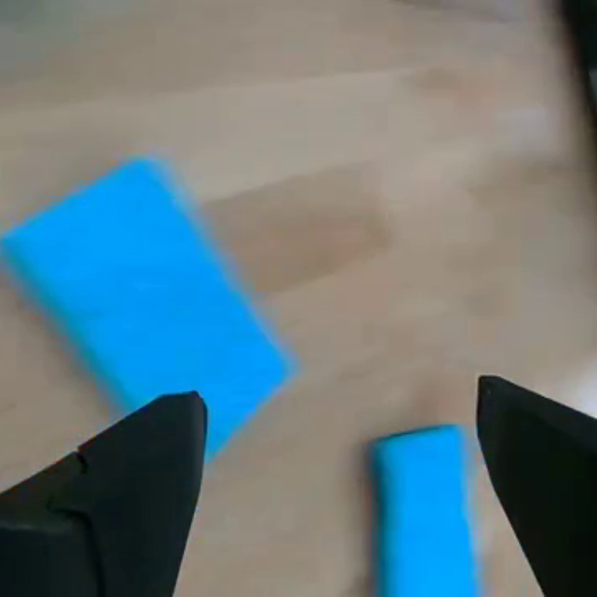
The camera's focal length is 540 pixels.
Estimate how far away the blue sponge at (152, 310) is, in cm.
19.3
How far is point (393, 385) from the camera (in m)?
0.286
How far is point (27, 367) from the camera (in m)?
0.177
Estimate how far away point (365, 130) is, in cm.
29.7
